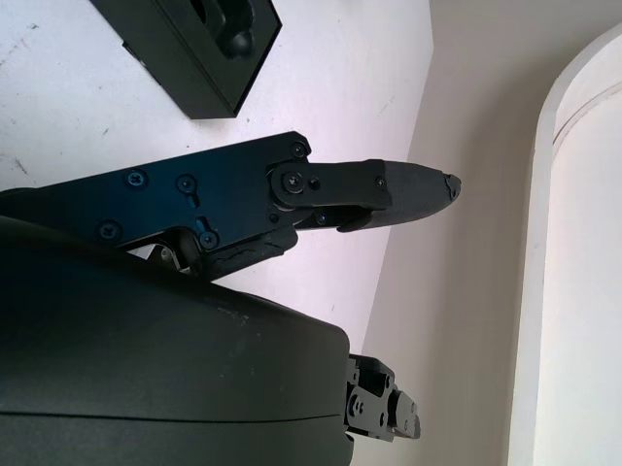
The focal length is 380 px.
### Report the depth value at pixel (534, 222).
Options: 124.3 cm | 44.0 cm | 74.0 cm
74.0 cm

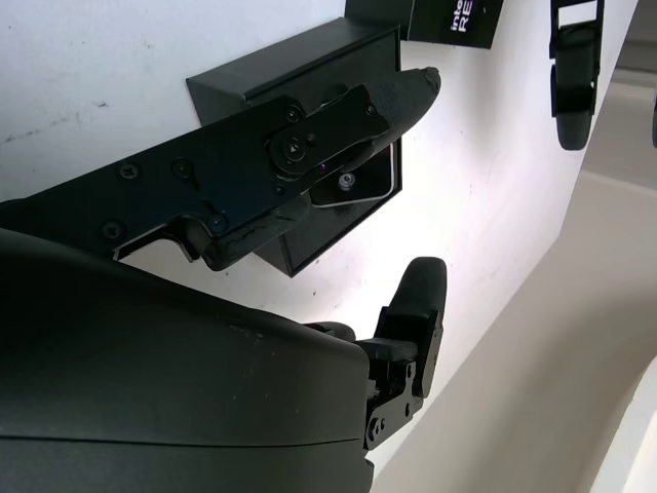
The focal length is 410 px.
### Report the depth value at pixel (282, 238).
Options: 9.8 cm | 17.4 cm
17.4 cm

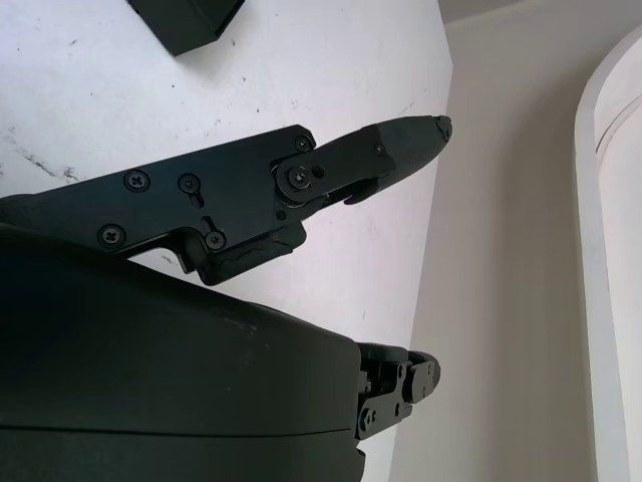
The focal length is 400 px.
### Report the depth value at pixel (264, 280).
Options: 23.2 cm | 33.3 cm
33.3 cm

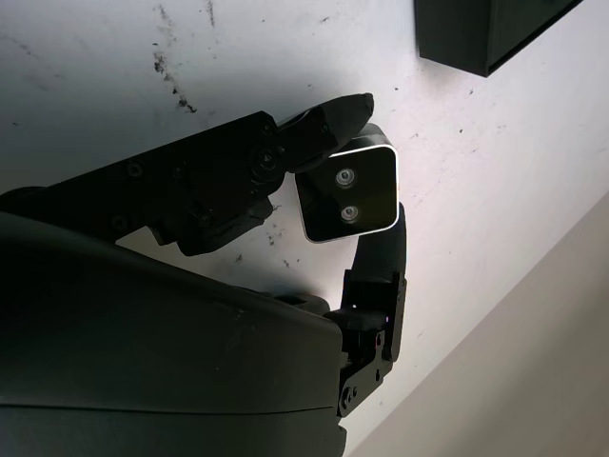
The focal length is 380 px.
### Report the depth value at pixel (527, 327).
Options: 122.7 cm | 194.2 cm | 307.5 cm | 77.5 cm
77.5 cm

